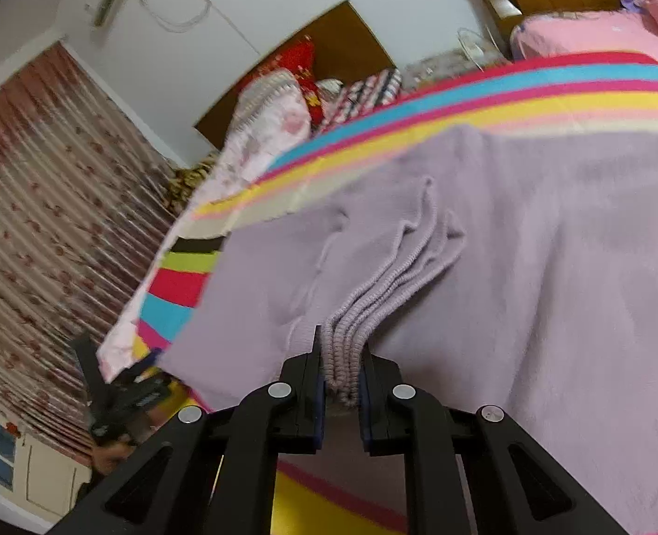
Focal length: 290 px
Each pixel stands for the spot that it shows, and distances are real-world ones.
(1) Work out how far pixel column 302, row 435 is from pixel column 167, row 57.
Solution: 234.8 cm
(2) Pixel column 120, row 280 — depth?
Solution: 169.9 cm
(3) Pixel column 302, row 435 vs pixel column 167, row 57, which is nearer the lens?
Solution: Pixel column 302, row 435
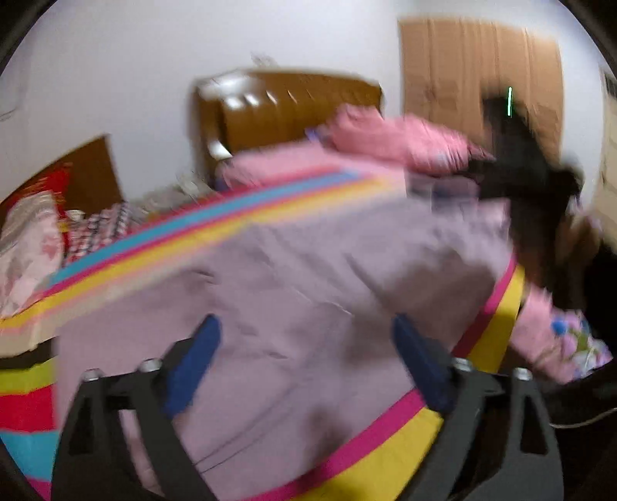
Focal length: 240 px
(4) Work out how far pixel column 338, row 60 is from pixel column 438, row 360.
Solution: 235.8 cm
(5) Pixel column 338, row 60 — depth?
Solution: 160.3 cm
(6) Pixel column 236, row 374 vs pixel column 346, row 73, which is nearer the lens?
Solution: Pixel column 236, row 374
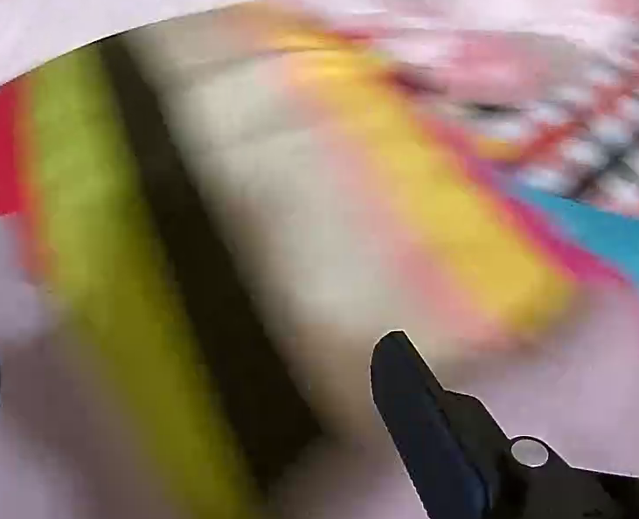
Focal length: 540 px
(7) Work out how far pixel column 209, row 121 is from pixel column 631, row 63.
Solution: 73.1 cm
(8) Pixel column 33, row 301 — depth?
Solution: 20.8 cm
(9) Pixel column 29, row 187 vs pixel column 531, row 454, which is nearer the lens?
Solution: Pixel column 531, row 454
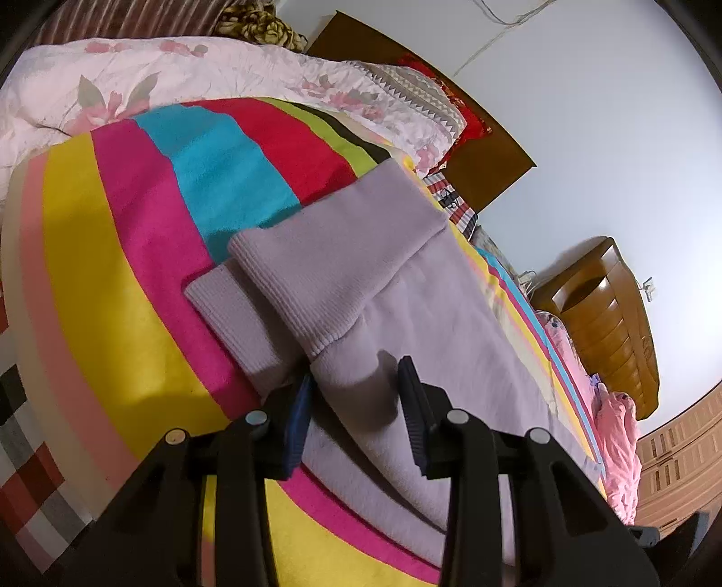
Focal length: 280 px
(10) Work out how far pixel column 449, row 421 is from pixel column 575, row 413.
Solution: 57.4 cm
(11) Pixel column 575, row 413 — depth?
Solution: 40.8 cm
(12) Pixel column 520, row 190 vs pixel column 463, row 112, which is nearer the lens?
Solution: Pixel column 463, row 112
